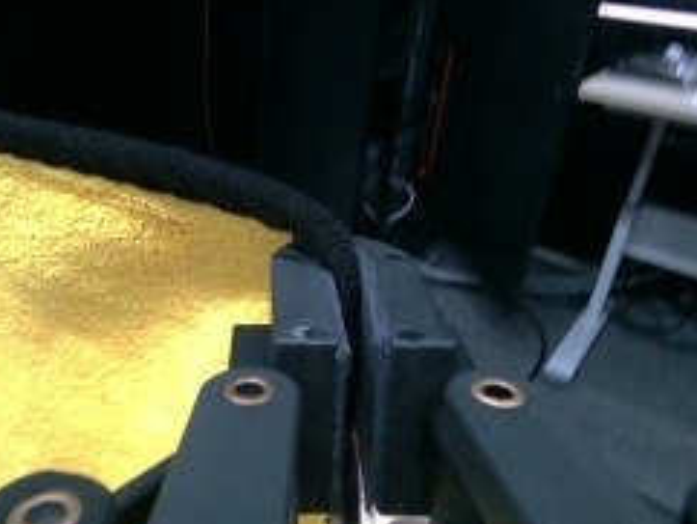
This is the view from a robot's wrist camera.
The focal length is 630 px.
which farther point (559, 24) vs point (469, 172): point (469, 172)
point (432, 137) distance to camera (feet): 6.6
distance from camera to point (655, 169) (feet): 6.2
